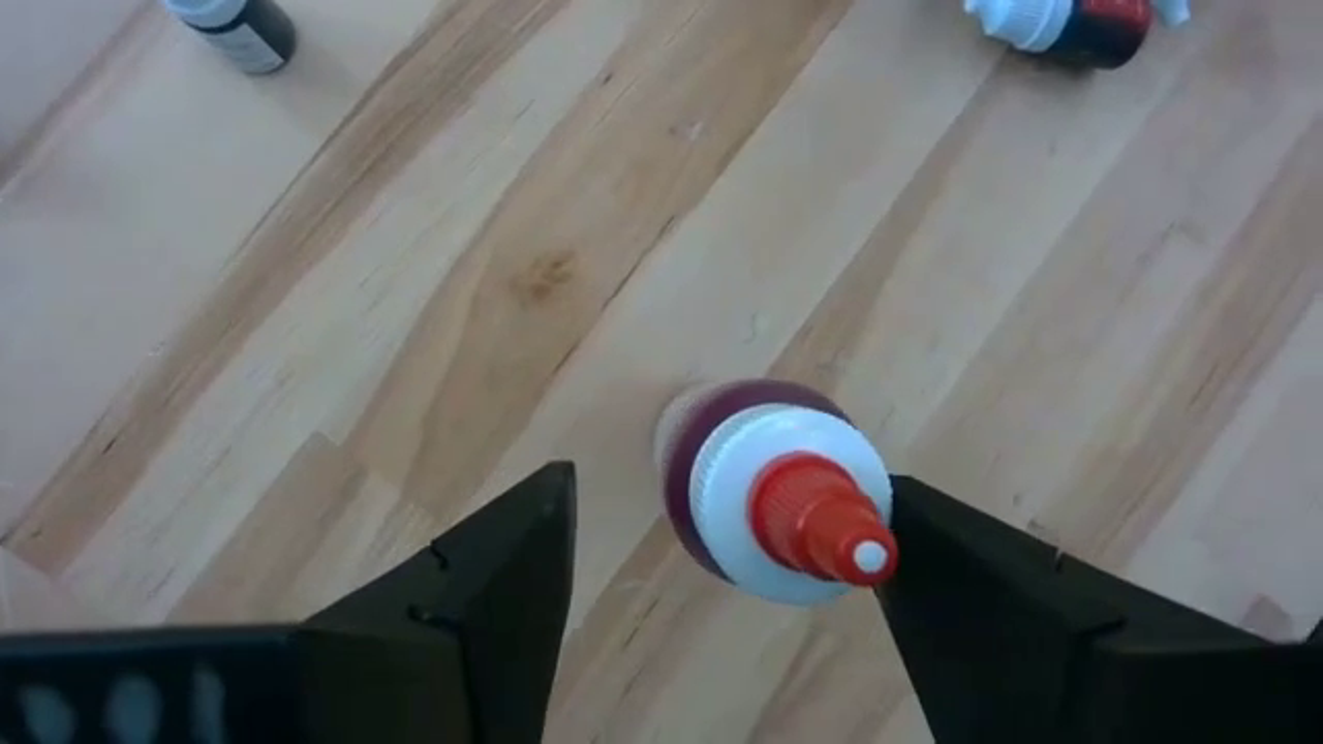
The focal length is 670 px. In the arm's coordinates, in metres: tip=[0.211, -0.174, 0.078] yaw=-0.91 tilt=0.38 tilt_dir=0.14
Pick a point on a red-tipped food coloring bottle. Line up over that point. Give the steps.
Red-tipped food coloring bottle: pixel (770, 497)
Where the gripper would land: (729, 497)
Gap right in the image ~ -0.001 m
Gap up in the image ~ 0.005 m
Image right, in the arm's axes = (cos(yaw), sin(yaw)) = (cos(-0.91), sin(-0.91)) = (0.614, -0.790)
Image up, in the arm's axes = (-sin(yaw), cos(yaw)) = (0.790, 0.614)
Move = gap right * image right + gap up * image up = -0.001 * (0.614, -0.790) + 0.005 * (0.790, 0.614) = (0.003, 0.004) m
Target = tip + move = (0.211, -0.174) + (0.003, 0.004) = (0.214, -0.170) m
Distance to move = sqrt(0.003**2 + 0.004**2) = 0.005 m
Lined up already (within 0.02 m)? 0.005 < 0.02, so yes
